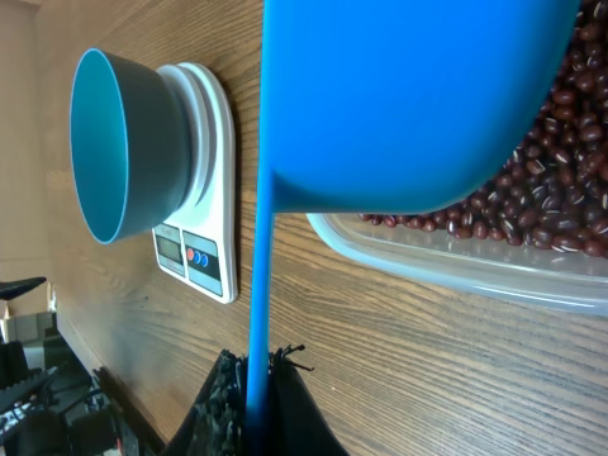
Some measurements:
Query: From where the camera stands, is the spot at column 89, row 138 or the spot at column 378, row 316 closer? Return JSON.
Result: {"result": "spot at column 378, row 316"}
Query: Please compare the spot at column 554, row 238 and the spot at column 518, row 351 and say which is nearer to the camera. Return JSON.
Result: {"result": "spot at column 554, row 238"}
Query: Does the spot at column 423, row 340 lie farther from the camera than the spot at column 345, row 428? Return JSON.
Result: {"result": false}
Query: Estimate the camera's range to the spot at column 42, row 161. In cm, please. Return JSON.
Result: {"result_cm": 99.5}
